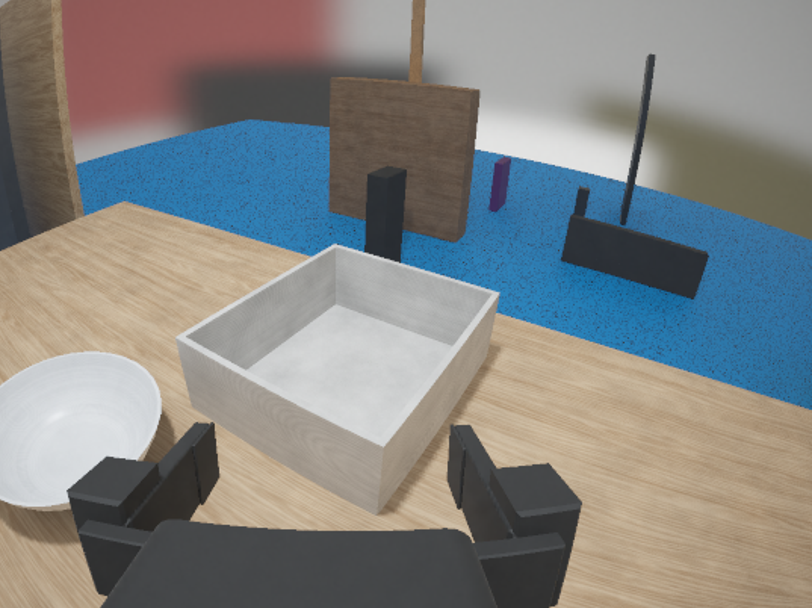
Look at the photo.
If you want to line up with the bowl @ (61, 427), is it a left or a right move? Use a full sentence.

With the gripper as reference, the bowl @ (61, 427) sits to the left.

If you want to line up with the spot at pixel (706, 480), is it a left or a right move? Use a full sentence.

With the gripper as reference, the spot at pixel (706, 480) sits to the right.

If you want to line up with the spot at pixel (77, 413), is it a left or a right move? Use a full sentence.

With the gripper as reference, the spot at pixel (77, 413) sits to the left.

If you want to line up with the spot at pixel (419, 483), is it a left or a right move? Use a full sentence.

With the gripper as reference, the spot at pixel (419, 483) sits to the right.

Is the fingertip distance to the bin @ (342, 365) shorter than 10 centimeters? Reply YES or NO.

NO

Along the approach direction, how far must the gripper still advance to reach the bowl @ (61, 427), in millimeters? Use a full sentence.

Depth-wise, along the approach, the bowl @ (61, 427) lies in front of the fingers by 199 millimeters.

